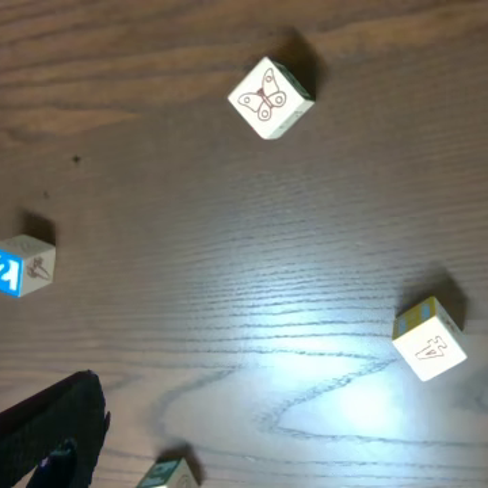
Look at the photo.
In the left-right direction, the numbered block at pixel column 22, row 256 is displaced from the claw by 7.6 inches left.
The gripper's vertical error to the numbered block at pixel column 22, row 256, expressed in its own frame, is 2.3 inches down.
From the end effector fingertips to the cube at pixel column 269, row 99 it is 6.7 inches.
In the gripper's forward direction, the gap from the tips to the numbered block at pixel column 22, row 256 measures 7.3 inches.
